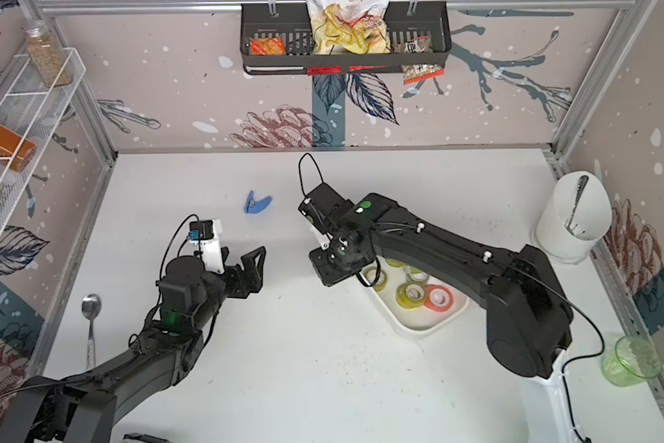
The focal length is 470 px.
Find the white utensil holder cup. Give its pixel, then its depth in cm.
(574, 220), 97.8 cm
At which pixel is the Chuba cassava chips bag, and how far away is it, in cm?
(346, 19), 87.6 cm
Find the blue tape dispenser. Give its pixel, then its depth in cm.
(253, 207), 108.9 cm
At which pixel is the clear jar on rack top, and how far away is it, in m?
(45, 51), 0.854 m
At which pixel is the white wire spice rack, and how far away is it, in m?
(36, 92), 0.896 m
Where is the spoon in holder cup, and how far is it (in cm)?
(574, 228), 103.7 cm
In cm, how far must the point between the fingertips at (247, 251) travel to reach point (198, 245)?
13.9
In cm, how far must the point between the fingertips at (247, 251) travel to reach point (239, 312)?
14.5
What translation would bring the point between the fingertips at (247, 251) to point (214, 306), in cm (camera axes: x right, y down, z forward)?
-3.5, 7.0, -12.9
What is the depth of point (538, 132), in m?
1.238
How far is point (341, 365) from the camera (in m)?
0.875
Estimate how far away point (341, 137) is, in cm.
126.2
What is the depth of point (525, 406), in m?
0.612
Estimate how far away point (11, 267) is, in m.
0.895
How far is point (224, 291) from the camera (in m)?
0.776
